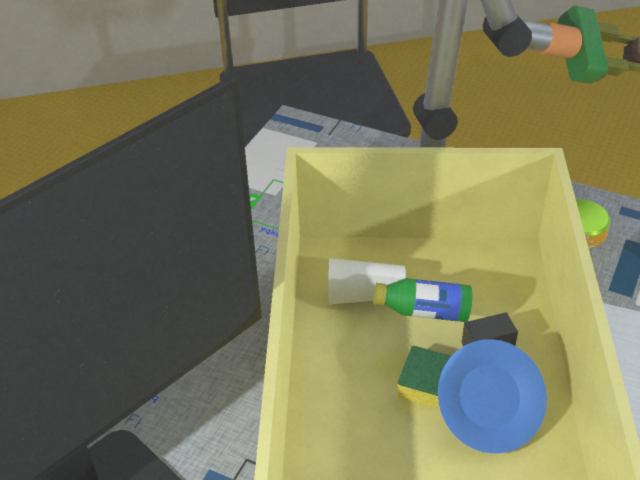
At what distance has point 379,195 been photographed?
1.377 meters

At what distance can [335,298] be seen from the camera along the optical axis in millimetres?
1298

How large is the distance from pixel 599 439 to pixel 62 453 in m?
0.607

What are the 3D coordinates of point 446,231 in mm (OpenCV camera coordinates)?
(198, -13, 1423)

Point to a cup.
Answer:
(359,279)

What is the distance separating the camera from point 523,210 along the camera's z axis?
1.388 m

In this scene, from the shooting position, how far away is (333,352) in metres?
1.267

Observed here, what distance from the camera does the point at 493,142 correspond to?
9.834ft

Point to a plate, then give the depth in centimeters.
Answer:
(492, 396), 115.9 centimeters

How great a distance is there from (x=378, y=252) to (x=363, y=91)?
108.9 centimetres

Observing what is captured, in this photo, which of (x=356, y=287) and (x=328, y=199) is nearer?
(x=356, y=287)

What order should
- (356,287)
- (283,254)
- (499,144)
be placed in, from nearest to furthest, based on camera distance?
(283,254), (356,287), (499,144)

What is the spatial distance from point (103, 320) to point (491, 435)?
0.513 meters

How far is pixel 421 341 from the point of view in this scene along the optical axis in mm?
1278

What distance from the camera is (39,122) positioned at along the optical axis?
10.298ft

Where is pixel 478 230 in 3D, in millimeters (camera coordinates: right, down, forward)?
(247, -15, 1419)

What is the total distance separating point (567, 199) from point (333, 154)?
33.6 cm

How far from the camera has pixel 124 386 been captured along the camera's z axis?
0.999 meters

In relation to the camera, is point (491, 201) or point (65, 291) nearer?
point (65, 291)
